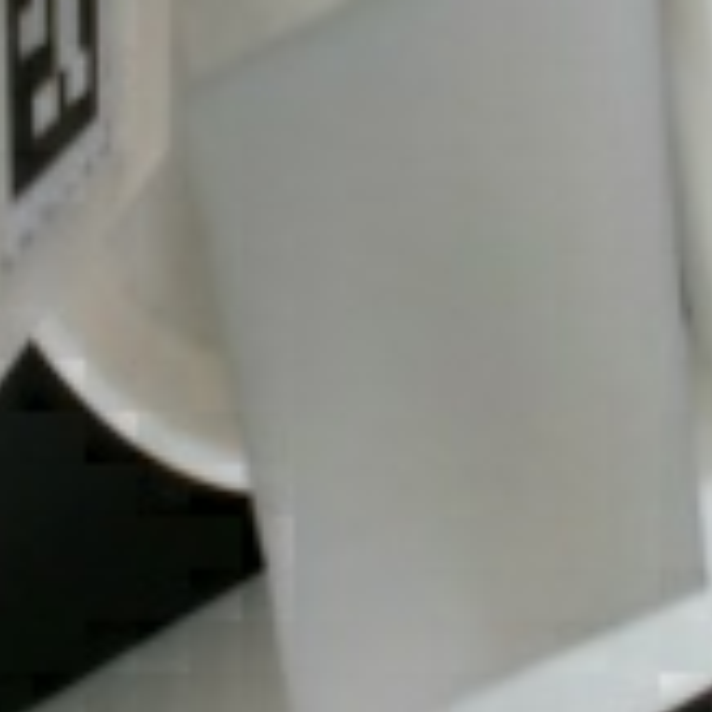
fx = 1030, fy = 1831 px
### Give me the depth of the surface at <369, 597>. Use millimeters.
86 mm.

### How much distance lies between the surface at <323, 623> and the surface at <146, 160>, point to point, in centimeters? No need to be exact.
6 cm.

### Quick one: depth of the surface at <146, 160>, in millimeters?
137 mm.

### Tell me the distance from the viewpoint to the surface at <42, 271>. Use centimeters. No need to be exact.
11 cm.

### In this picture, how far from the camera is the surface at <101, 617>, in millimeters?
188 mm.

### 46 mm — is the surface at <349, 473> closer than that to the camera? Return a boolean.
False

